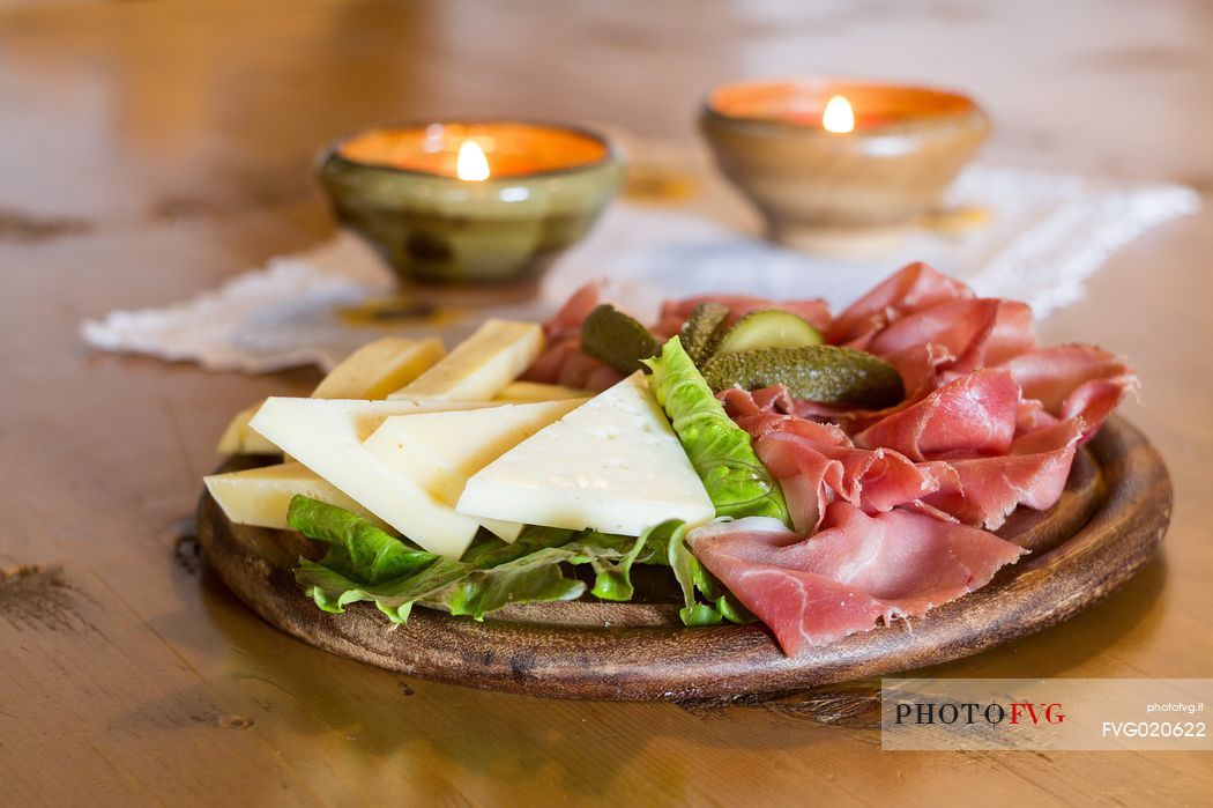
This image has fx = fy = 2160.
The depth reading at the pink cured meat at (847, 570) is 574mm.
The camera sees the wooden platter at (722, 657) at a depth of 561mm.
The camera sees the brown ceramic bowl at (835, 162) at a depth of 889mm.
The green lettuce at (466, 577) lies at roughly 570mm from the camera.
